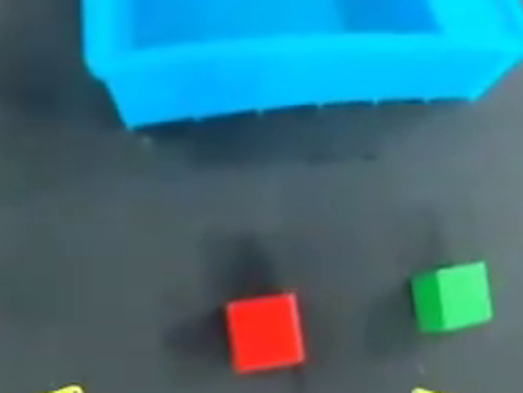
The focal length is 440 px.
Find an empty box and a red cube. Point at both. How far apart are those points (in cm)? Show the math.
Empty box: at (293, 76), depth ≈ 20.5 cm
Red cube: at (267, 331), depth ≈ 18.9 cm
Offset in the image plane ≈ 11.9 cm
Depth offset = 20.5 − 18.9 = 1.6 cm
Distance = √(offset in the image plane² + depth offset²) = √(11.9² + 1.6²) = 12.0 cm
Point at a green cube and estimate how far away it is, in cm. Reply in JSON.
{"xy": [452, 297], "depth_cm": 19.8}
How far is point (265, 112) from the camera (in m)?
0.240
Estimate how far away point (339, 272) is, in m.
0.225
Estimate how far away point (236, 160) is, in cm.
23.4
